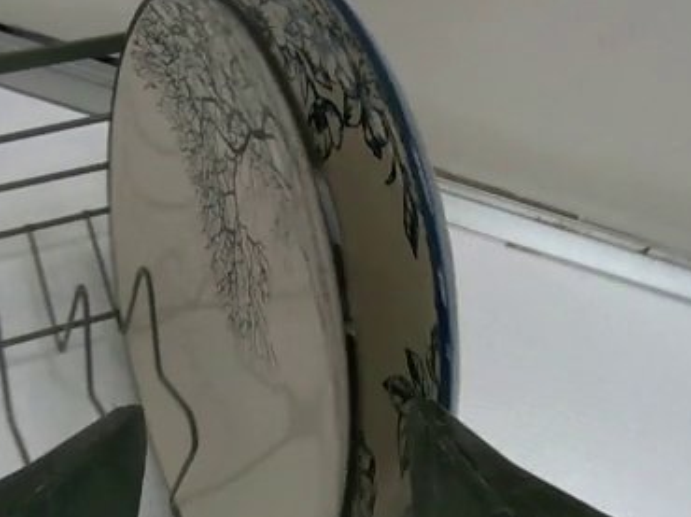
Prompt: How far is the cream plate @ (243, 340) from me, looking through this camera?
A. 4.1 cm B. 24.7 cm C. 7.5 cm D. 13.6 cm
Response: B

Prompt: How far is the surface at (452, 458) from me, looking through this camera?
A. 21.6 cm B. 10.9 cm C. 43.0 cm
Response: B

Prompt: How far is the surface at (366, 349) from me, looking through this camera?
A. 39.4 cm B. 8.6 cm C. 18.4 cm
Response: C

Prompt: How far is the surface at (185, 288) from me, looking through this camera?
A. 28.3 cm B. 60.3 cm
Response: A

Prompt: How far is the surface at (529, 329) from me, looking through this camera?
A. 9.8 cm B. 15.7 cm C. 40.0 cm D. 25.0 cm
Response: C

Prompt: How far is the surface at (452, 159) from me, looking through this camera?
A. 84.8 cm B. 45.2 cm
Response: B

